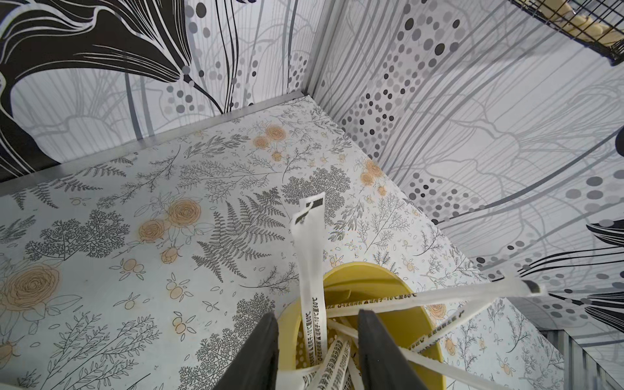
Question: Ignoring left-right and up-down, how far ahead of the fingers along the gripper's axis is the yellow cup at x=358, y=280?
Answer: 3.2 inches

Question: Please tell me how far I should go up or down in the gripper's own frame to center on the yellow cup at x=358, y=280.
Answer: 2.5 inches down

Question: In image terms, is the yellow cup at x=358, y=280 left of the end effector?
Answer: no

